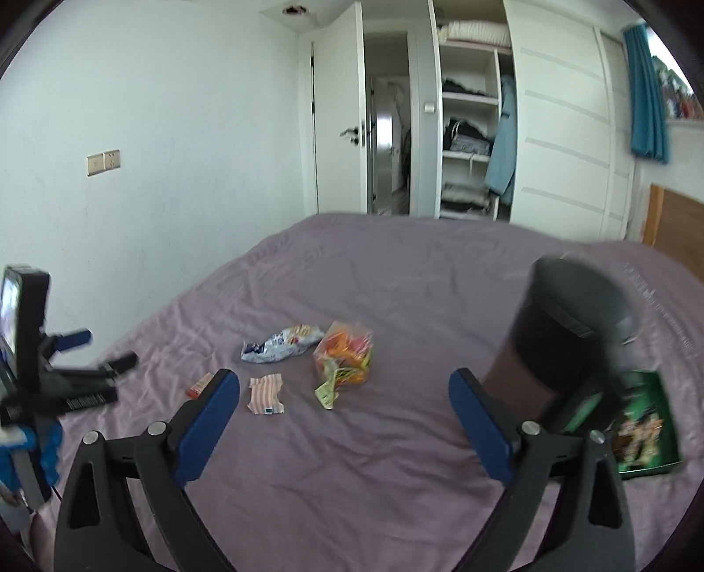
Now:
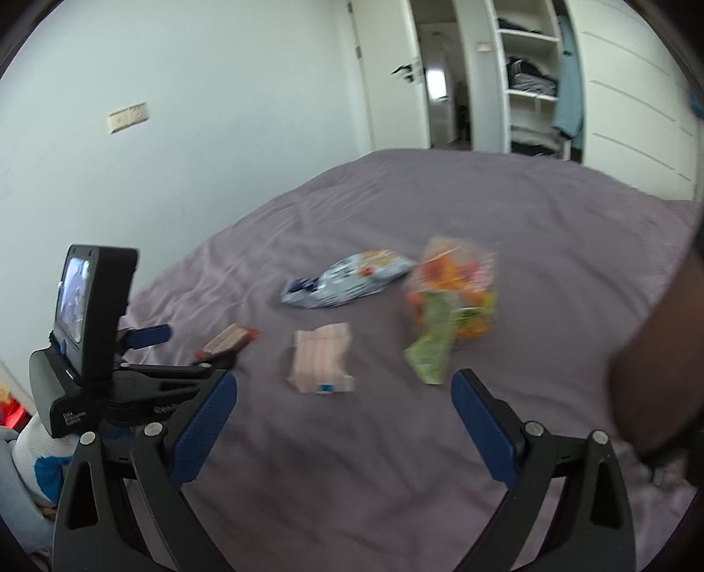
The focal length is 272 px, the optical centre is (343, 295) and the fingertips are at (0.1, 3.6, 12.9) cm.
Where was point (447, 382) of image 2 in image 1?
[337, 407]
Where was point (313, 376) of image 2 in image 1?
[261, 404]
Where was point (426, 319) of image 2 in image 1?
[325, 373]
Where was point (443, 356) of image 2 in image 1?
[333, 394]
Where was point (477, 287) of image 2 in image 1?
[358, 354]
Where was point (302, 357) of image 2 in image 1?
[255, 394]
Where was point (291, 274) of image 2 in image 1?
[245, 338]
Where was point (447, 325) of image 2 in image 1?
[334, 377]
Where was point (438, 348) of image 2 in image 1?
[331, 389]
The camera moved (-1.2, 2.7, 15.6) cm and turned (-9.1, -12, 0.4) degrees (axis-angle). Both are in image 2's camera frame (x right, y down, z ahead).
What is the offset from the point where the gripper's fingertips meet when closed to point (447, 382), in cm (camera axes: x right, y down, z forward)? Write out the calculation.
Match in image 1: (337, 407)
Lens distortion: too large to triangulate
Estimated depth ≈ 17.9 cm
Right of the camera ≈ 7.4 cm
Down from the camera ≈ 6.2 cm
Offset = (right, down, depth) - fingertips = (7.4, 6.2, 17.9) - (0.1, 3.6, 12.9) = (7.3, 2.6, 5.0) cm
Would the fingertips close on that exact spot? no
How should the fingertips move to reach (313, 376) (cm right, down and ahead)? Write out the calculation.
Match in image 1: (261, 404)
Lens distortion: too large to triangulate
Estimated depth ≈ 18.5 cm
Right of the camera ≈ -2.2 cm
Down from the camera ≈ 5.7 cm
Offset = (right, down, depth) - fingertips = (-2.2, 5.7, 18.5) - (0.1, 3.6, 12.9) = (-2.3, 2.1, 5.6) cm
Would the fingertips close on that exact spot? no
